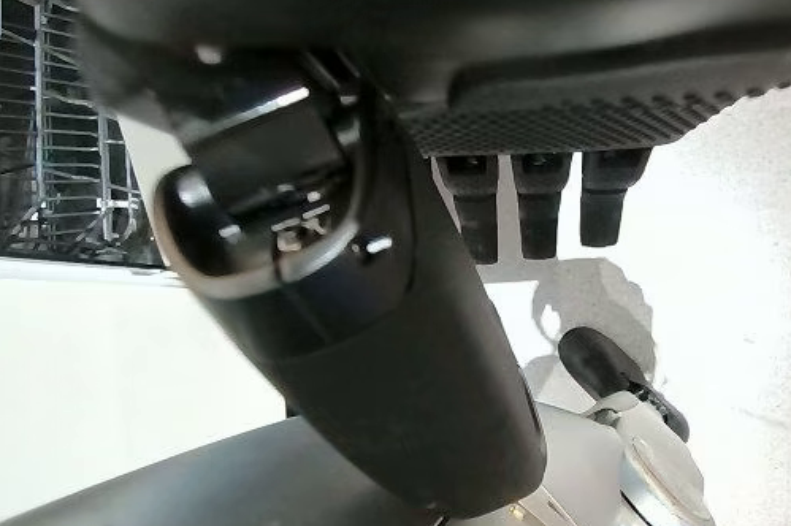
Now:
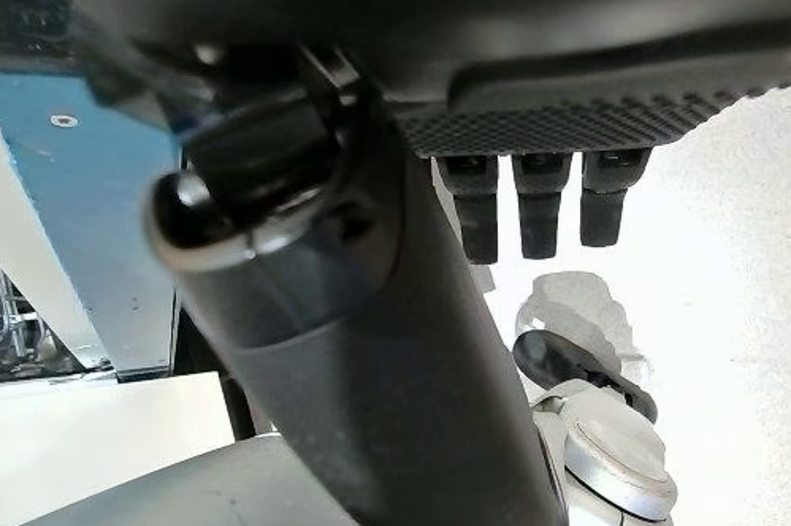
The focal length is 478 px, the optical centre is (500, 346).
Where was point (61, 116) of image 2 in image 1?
hidden
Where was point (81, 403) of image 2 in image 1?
[161, 300]
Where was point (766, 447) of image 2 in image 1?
[789, 499]
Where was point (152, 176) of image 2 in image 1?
hidden
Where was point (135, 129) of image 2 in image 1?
hidden
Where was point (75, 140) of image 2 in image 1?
hidden
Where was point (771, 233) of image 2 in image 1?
out of view
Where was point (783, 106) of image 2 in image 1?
out of view
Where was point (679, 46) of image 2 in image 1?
on the gripper
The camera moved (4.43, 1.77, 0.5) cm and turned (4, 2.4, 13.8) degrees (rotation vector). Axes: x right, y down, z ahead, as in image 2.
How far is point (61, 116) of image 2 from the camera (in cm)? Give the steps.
Match in image 1: hidden, so can't triangulate
Depth by eye ≈ 13.6 cm
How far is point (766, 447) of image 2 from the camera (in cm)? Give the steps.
Match in image 1: (789, 499)
Lens distortion: small
With the camera's turn undone = (789, 499) rotated by (-4, -2.4, -13.8) degrees = (799, 460)
Shift in x = 799 - 766 = 33 px
Pixels from centre = 799 - 500 = 299 px
Depth = (focal length · move right - pixels from centre · move ahead) / shift = (478 · 4.43 - 299 · 0.5) / 33 = (2117.54 - 149.5) / 33 = 1968.04 / 33 = 59.6 cm
